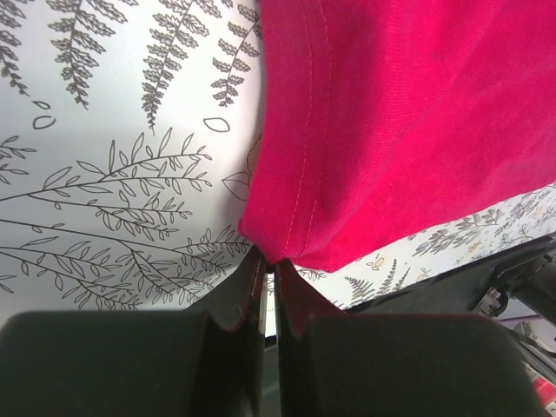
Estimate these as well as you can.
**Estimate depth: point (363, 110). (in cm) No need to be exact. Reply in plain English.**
11cm from the camera.

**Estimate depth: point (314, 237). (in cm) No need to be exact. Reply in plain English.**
14cm from the camera.

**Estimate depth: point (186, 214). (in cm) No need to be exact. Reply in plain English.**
12cm from the camera.

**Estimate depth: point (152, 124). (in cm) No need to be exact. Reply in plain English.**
10cm from the camera.

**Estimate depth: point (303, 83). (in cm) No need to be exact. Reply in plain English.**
11cm from the camera.

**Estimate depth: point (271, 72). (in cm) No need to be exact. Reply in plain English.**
10cm from the camera.

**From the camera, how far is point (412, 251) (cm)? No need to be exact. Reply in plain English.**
Somewhere near 23cm.

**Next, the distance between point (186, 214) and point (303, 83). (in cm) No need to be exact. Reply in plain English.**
I get 6cm.

